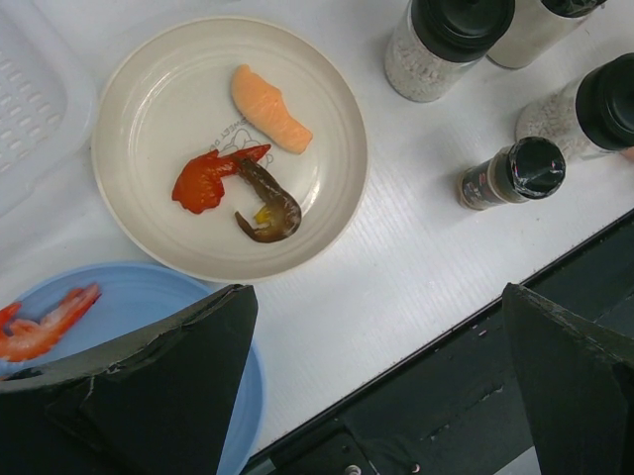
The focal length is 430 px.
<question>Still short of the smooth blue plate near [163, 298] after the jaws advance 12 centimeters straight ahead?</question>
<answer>no</answer>
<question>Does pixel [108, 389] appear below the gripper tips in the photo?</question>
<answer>yes</answer>
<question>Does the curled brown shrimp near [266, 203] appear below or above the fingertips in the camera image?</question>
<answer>above</answer>
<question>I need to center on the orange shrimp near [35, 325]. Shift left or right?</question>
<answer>left</answer>
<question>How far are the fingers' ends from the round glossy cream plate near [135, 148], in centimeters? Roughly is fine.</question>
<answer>~27 centimeters</answer>
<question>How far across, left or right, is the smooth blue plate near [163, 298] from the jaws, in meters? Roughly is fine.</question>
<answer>0.16 meters to the left</answer>
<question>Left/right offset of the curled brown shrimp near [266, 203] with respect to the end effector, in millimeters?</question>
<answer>88 millimeters to the left</answer>
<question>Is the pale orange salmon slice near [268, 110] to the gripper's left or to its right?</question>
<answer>left</answer>
